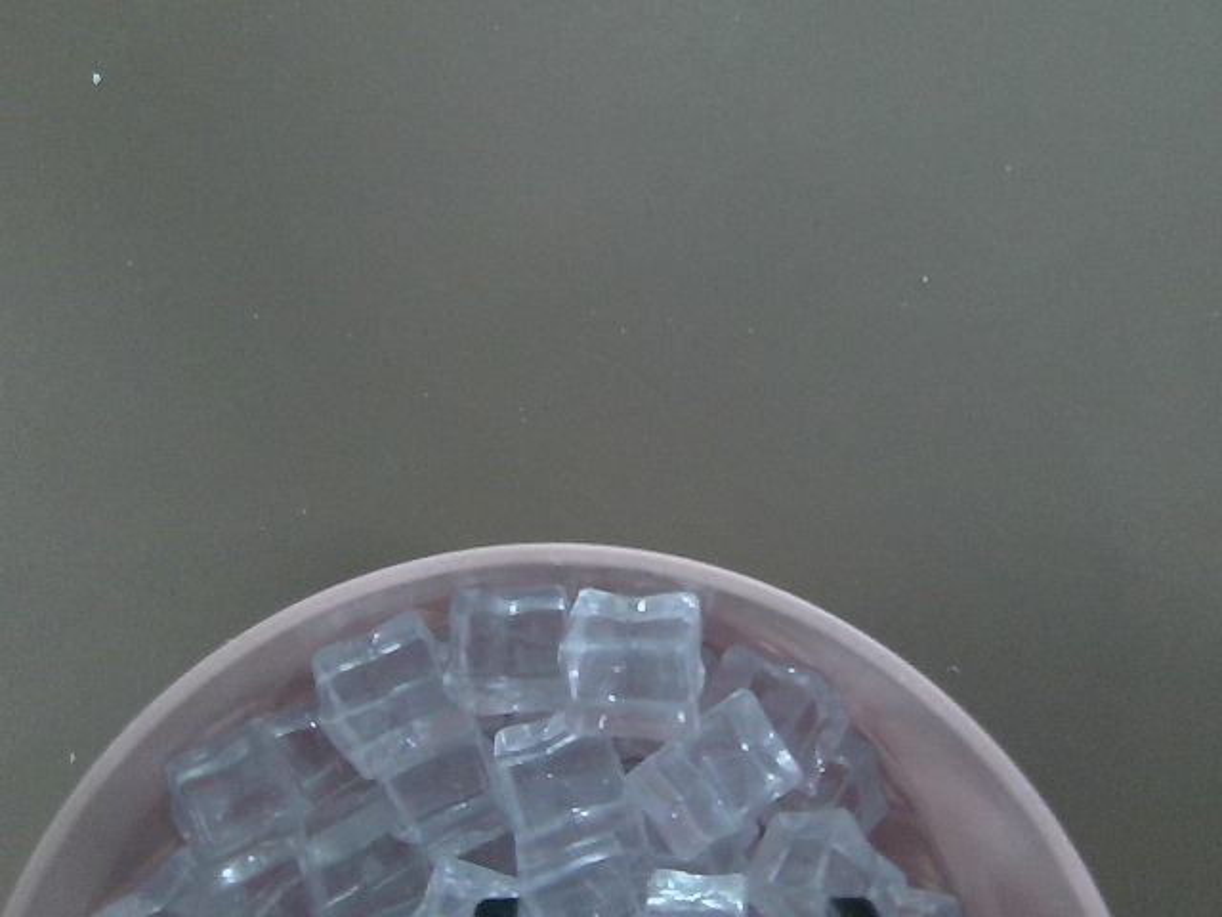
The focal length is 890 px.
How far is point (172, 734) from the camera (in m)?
0.16
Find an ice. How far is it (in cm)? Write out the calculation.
Pixel: (631, 650)
Opposite edges: (561, 662), (702, 667)
Span in the image = √((702 − 561)² + (667 − 662)²) = 141 px
Real span ≈ 2.6 cm
Depth = focal length × real span ÷ span in the image = 890 × 2.6 ÷ 141 = 16.4 cm
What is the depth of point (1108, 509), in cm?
24.4
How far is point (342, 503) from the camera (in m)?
0.25
